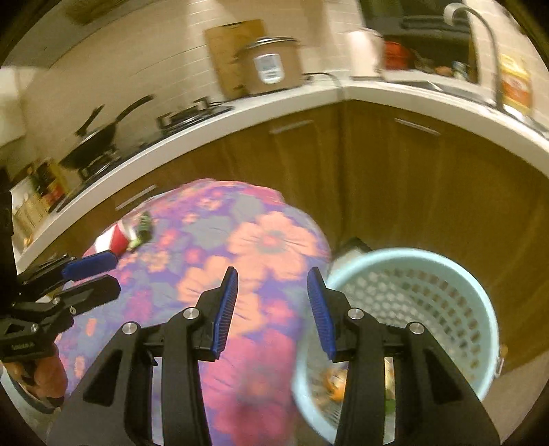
Q: Could you check which is nearer to the camera, point (161, 131) or point (359, 205)? Use a full sentence.
A: Looking at point (161, 131) and point (359, 205), the camera sits closer to point (161, 131).
Q: Depth estimate for point (183, 200), please. Tell me briefly.
A: The distance between the lens and point (183, 200) is 41.6 cm.
Q: is point (300, 368) more distant from the lens than point (304, 251)
(Y/N)
A: N
Q: Is it more than 100 cm from the camera to point (250, 104)? (Y/N)
A: N
Q: depth from camera for point (423, 78)
Tell me briefly.
A: The camera depth at point (423, 78) is 65.5 cm.
Q: How far off is point (250, 104) from point (304, 251)? Use a full sentence.
A: The vector from point (304, 251) to point (250, 104) has a length of 52.0 cm.
